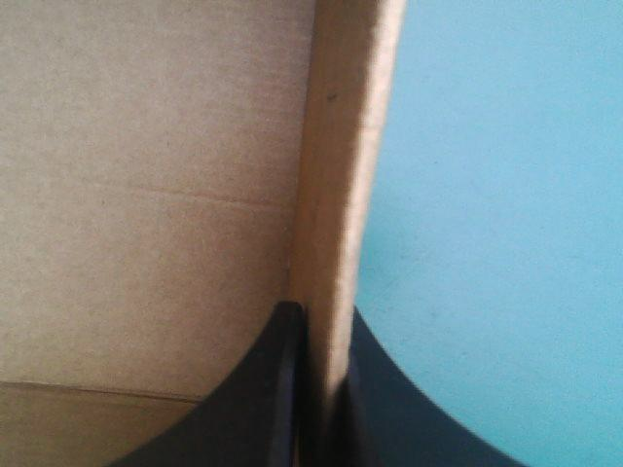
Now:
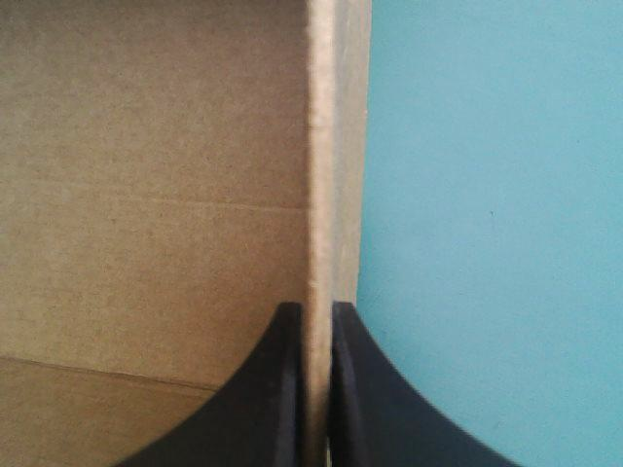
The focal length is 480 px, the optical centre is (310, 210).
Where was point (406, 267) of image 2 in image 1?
[476, 203]
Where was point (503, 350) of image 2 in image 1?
[609, 352]
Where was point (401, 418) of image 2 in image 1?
on the gripper
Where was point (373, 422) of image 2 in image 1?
on the gripper
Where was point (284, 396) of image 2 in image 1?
on the gripper
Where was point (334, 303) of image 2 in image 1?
moved
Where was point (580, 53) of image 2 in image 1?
out of view
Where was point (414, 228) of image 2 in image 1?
[504, 128]
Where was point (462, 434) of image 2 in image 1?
on the gripper
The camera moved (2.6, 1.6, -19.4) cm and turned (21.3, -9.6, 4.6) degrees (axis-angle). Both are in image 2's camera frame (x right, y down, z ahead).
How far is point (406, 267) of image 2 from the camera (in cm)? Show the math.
Same point in image 1: (476, 203)
Lens distortion: small
With the camera's turn undone = (476, 203) rotated by (-21.3, 9.6, -4.6) degrees = (594, 377)
Shift in x = 594 - 406 = 188 px
Pixels from centre = 594 - 310 = 284 px
Depth = (focal length × move right - pixels from centre × move ahead) / shift = (480 × 2.6 - 284 × (-19.4)) / 188 = (1248 - (-5509.6)) / 188 = 6757.6 / 188 = 35.9 cm
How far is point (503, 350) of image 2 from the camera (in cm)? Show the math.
Same point in image 1: (609, 352)
Lens distortion: small
With the camera's turn undone = (609, 352) rotated by (-21.3, 9.6, -4.6) degrees = (848, 586)
Shift in x = 848 - 503 = 345 px
Pixels from centre = 848 - 310 = 538 px
Depth = (focal length × move right - pixels from centre × move ahead) / shift = (480 × 2.6 - 538 × (-19.4)) / 345 = (1248 - (-10437.2)) / 345 = 11685.2 / 345 = 33.9 cm
